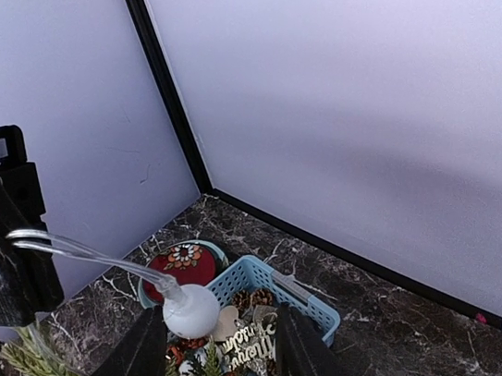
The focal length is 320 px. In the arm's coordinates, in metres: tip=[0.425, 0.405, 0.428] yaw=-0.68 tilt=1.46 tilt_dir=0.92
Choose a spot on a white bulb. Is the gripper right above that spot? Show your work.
White bulb: pixel (192, 318)
Spot straight below the gripper: (221, 321)
Gap right in the image: about -0.001 m
Gap up in the image: about -0.011 m
Image right, in the arm's axes = (cos(yaw), sin(yaw)) = (cos(-0.68), sin(-0.68)) = (0.778, -0.629)
Image up, in the arm's axes = (-sin(yaw), cos(yaw)) = (0.629, 0.778)
Move = gap right * image right + gap up * image up = -0.001 * (0.778, -0.629) + (-0.011) * (0.629, 0.778) = (-0.008, -0.008) m
Goal = tip + move = (0.425, 0.405) + (-0.008, -0.008) = (0.417, 0.397) m
Distance to move = sqrt((-0.008)^2 + (-0.008)^2) = 0.011 m
Lined up (within 0.02 m)? 0.011 < 0.02, so yes
